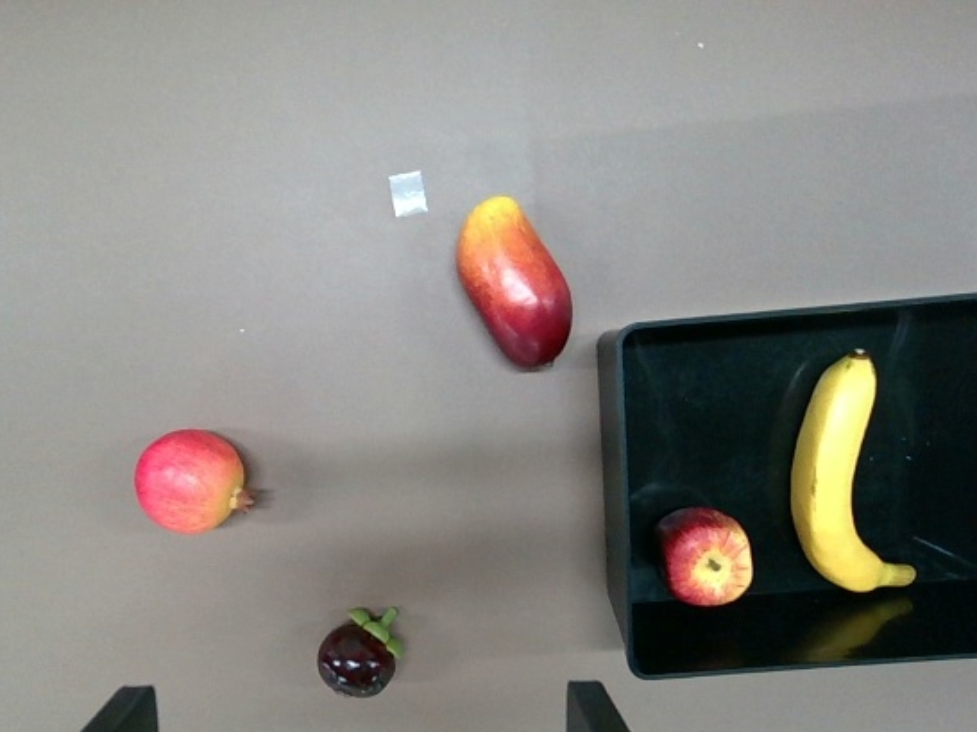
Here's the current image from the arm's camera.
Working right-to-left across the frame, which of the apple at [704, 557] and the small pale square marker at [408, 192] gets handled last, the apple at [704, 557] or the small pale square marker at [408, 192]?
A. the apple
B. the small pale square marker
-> B
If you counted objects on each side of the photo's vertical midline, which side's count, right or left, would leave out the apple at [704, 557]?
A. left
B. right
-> A
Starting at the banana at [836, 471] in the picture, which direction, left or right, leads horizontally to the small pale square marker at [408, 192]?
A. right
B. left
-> B
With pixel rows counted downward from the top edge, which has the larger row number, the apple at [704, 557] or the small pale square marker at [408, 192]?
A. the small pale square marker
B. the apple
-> B
